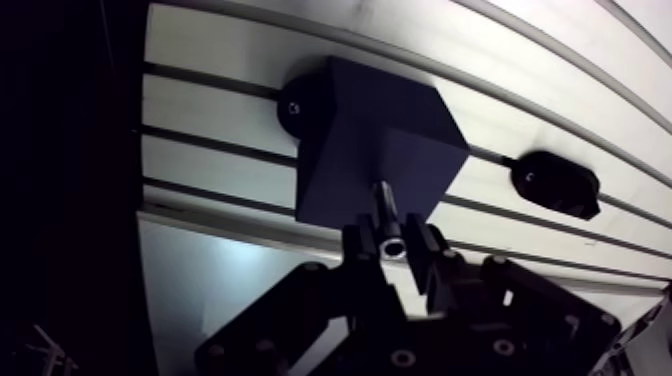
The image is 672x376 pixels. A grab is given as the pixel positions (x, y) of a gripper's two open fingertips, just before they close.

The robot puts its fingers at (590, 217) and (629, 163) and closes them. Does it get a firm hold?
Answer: No

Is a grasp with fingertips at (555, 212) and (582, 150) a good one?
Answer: Yes

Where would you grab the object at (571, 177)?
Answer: [[547, 212], [586, 151]]

